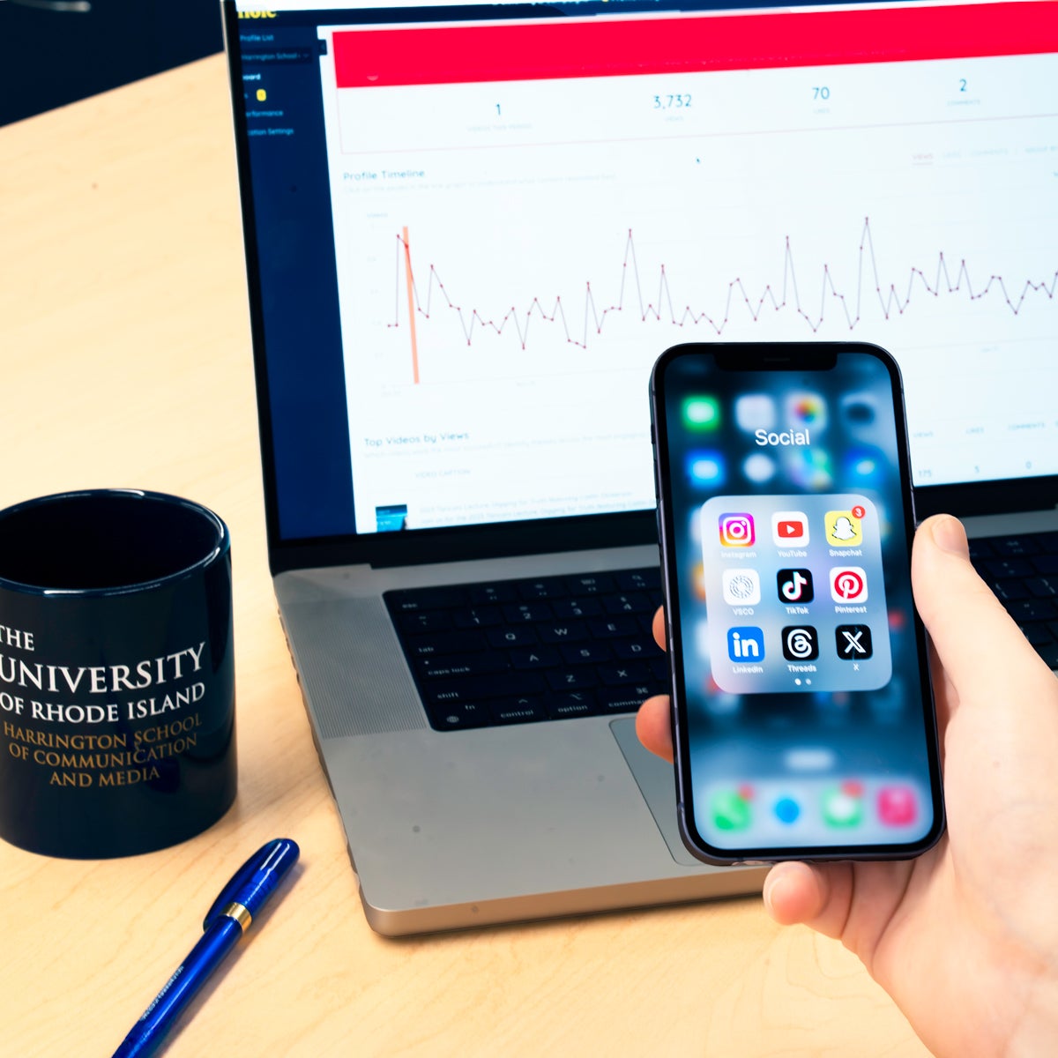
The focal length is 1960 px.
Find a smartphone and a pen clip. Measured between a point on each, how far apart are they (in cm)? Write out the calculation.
Smartphone: at (790, 604), depth ≈ 58.9 cm
Pen clip: at (255, 879), depth ≈ 58.6 cm
Offset in the image plane ≈ 18.0 cm
Depth offset = 58.9 - 58.6 = 0.3 cm
Total distance = sqrt(offset in the image plane^2 + depth offset^2) = sqrt(18.0^2 + 0.3^2) = 18.0 cm
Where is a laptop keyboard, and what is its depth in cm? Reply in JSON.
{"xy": [532, 646], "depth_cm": 68.6}
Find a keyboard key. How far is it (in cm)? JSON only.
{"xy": [444, 644], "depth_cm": 68.9}
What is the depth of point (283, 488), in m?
0.724
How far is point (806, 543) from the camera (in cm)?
59.2
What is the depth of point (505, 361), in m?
0.725
